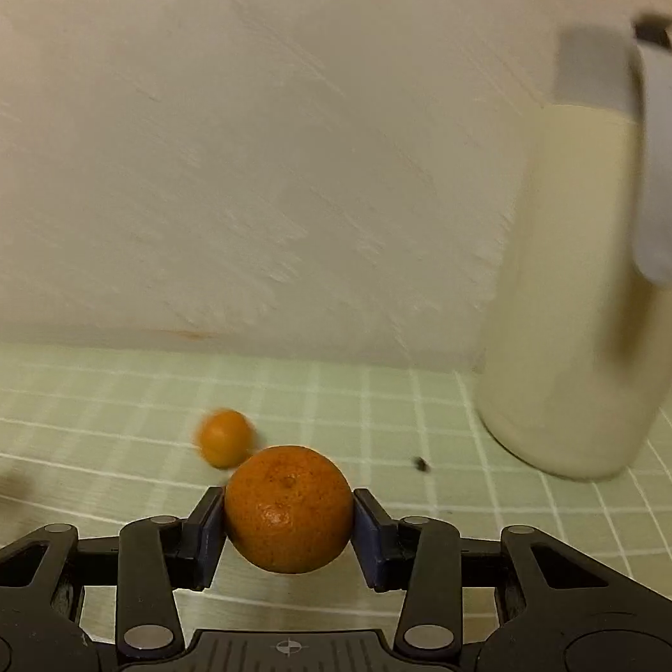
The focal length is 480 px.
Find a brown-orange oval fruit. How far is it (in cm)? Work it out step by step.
Pixel: (287, 497)
Edge pixels: (224, 509), (352, 509)
Span in the image = 352 - 224 = 128 px
Actual span ≈ 3.5 cm
Depth = focal length × actual span / span in the image = 480 × 3.5 / 128 = 13.1 cm
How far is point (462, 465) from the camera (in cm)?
28.2
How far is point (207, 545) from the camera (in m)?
0.102
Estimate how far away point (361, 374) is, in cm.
36.7
